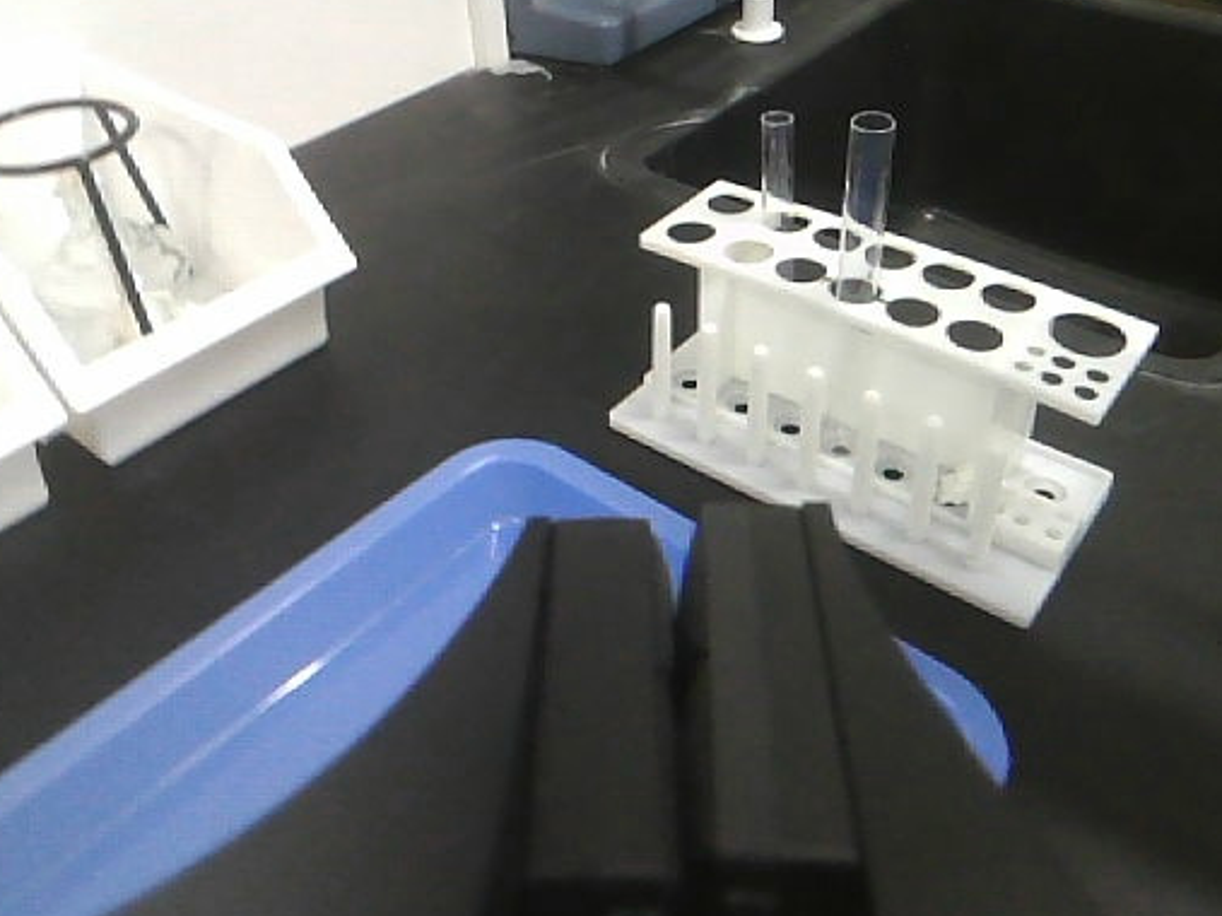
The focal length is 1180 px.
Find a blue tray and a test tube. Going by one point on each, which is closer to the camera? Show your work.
Blue tray: pixel (249, 712), depth ≈ 44.6 cm
Test tube: pixel (871, 145), depth ≈ 49.1 cm
Depths: 44.6 < 49.1
Closer: blue tray
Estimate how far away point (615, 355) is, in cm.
64.4
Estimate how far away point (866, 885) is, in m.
0.072
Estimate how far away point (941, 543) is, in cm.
51.3
